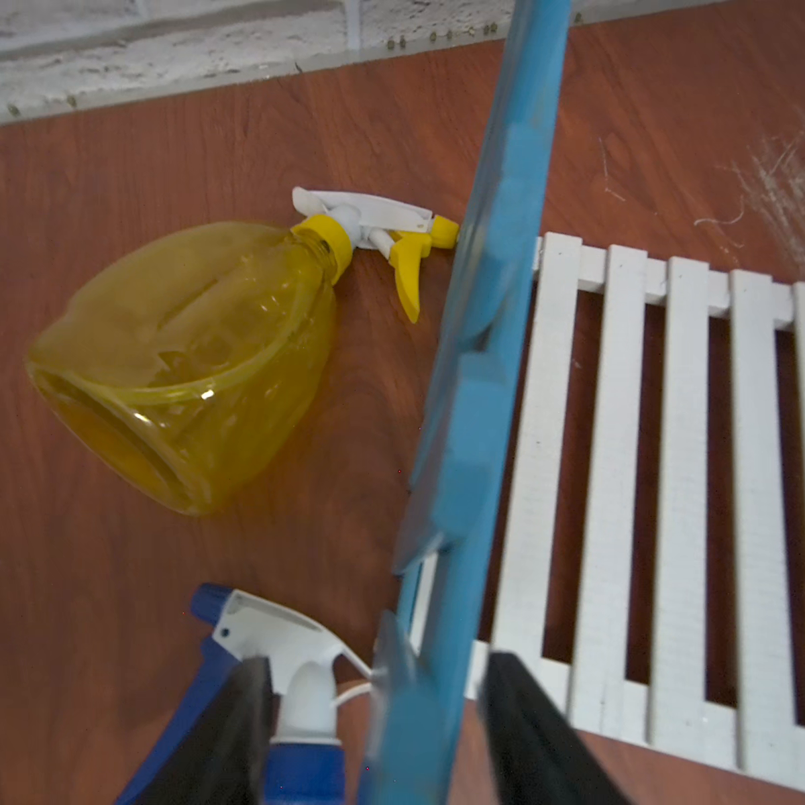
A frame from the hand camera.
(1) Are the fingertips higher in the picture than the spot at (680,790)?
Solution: Yes.
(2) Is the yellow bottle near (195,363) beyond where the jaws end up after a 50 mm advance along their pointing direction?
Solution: Yes.
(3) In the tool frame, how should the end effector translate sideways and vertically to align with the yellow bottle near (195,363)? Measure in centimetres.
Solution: 7 cm to the left, 3 cm up.
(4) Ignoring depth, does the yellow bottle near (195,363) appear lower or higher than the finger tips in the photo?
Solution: Higher.
